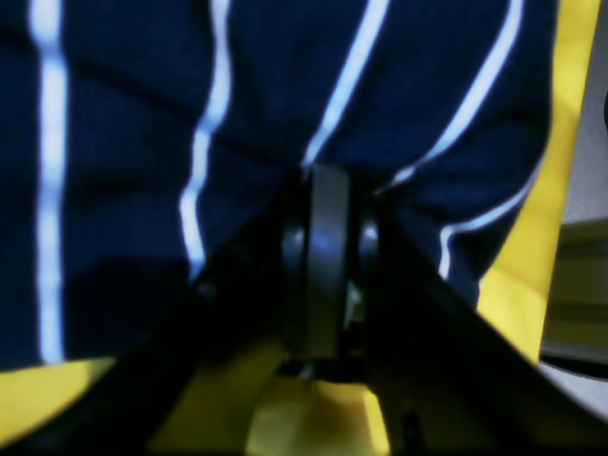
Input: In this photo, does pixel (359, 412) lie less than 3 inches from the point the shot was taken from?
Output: No.
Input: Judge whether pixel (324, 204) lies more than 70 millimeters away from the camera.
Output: Yes.
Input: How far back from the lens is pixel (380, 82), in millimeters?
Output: 114 millimeters from the camera.
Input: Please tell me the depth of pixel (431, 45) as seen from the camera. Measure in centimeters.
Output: Roughly 11.5 centimeters from the viewpoint.
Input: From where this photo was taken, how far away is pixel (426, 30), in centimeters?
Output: That's 11.5 centimeters.
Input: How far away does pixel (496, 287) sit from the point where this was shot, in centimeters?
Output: Roughly 14.4 centimeters from the viewpoint.
